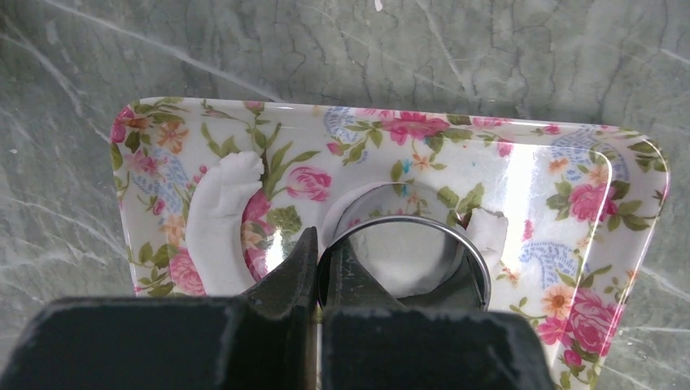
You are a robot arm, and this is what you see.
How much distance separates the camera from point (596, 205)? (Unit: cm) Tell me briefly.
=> Close to 14.3 centimeters.
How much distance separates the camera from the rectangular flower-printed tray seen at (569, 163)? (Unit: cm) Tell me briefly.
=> Close to 13.8 centimeters.
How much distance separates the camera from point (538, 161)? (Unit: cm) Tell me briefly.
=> Close to 13.9 centimeters.
